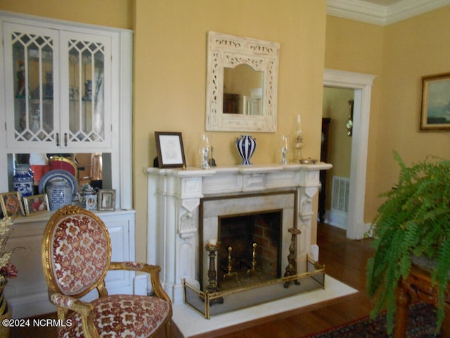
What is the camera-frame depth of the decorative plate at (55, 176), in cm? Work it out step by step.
Opposite edges: (39, 182), (77, 184)
True span across the line of sight ≈ 31.4 cm
Span in the image = √((77 - 39)² + (184 - 182)²) = 38 px
Focal length ≈ 350 px
Distance = focal length · true span / span in the image = 350 · 31.4 / 38 = 289.2 cm
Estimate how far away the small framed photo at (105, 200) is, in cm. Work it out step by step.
Opposite edges: (106, 189), (106, 211)
True span across the line of sight ≈ 17.8 cm
Span in the image = 211 - 189 = 22 px
Distance = focal length · true span / span in the image = 350 · 17.8 / 22 = 283.2 cm
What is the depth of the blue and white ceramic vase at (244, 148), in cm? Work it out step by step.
Opposite edges: (246, 134), (246, 165)
True span across the line of sight ≈ 27.7 cm
Span in the image = 165 - 134 = 31 px
Distance = focal length · true span / span in the image = 350 · 27.7 / 31 = 312.7 cm
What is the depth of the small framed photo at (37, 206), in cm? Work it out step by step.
Opposite edges: (24, 207), (48, 202)
True span across the line of sight ≈ 19.3 cm
Span in the image = √((48 - 24)² + (207 - 202)²) = 25 px
Distance = focal length · true span / span in the image = 350 · 19.3 / 25 = 270.2 cm
